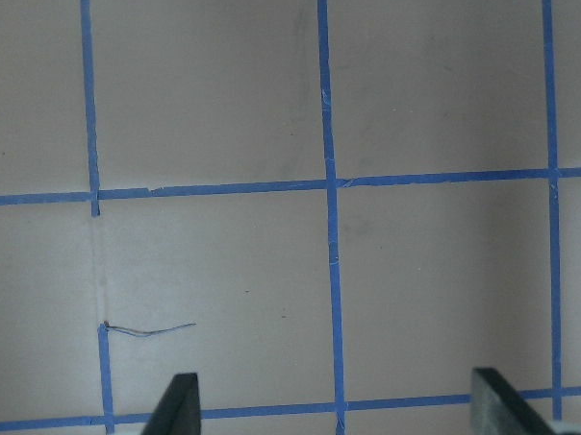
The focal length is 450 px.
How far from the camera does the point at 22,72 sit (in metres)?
0.46

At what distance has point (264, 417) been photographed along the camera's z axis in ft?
1.60

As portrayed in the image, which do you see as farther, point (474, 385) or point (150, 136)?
point (150, 136)

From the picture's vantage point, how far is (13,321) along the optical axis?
48.0 centimetres

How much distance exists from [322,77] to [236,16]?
108 mm

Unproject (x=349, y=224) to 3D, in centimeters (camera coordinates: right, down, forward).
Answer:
(6.3, 0.7, 47.5)

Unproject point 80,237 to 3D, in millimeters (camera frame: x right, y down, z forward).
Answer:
(-222, 21, 475)

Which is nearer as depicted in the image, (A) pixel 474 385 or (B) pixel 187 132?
(A) pixel 474 385

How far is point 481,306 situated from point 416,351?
86 millimetres

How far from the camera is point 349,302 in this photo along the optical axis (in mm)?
480

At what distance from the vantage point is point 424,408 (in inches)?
19.20

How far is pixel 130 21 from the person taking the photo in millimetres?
461

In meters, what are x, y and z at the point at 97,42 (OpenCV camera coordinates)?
(-0.198, -0.180, 0.463)

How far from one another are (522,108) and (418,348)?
0.28 m

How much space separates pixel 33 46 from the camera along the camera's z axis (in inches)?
18.22

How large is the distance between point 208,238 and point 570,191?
1.288 feet

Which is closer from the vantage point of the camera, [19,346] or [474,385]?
[474,385]

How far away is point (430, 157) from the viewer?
0.47 meters

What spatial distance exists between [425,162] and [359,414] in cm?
28.4

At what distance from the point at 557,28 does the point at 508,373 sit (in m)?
0.38

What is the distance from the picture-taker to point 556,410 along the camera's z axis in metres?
0.49
